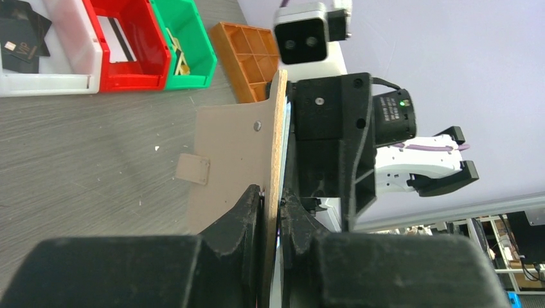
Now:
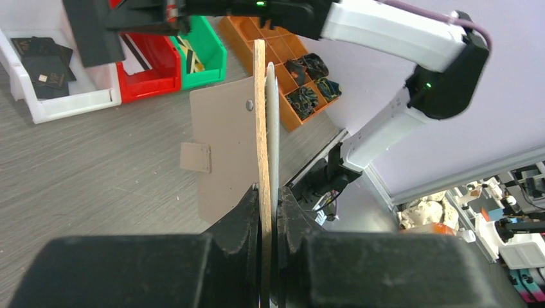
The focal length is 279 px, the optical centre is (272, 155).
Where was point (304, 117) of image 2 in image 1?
hidden
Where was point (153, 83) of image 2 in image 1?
[136, 77]
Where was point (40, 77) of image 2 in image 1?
[7, 45]
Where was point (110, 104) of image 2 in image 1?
[85, 91]
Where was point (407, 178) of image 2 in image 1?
hidden
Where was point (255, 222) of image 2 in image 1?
on the gripper
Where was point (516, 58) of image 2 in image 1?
[466, 127]
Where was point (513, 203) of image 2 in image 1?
hidden
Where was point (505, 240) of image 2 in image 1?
hidden
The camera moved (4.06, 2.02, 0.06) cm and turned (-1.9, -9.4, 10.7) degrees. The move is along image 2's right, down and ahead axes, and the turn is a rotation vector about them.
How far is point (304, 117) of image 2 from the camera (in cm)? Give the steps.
In image 1: hidden, so can't triangulate
Depth by eye: about 73.0 cm
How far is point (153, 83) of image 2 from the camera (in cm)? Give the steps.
In image 1: (136, 77)
Lens distortion: small
Corrected for the turn = (136, 77) rotated by (1.9, 9.4, -10.7) degrees = (176, 94)
Parallax in x = 176 - 153 = 23 px
Pixels from centre = 176 - 272 = -96 px
Depth = (focal length * move right - pixels from centre * move ahead) / parallax = (279 * 4.06 - (-96) * 0.06) / 23 = (1132.74 - (-5.76)) / 23 = 1138.5 / 23 = 49.5 cm
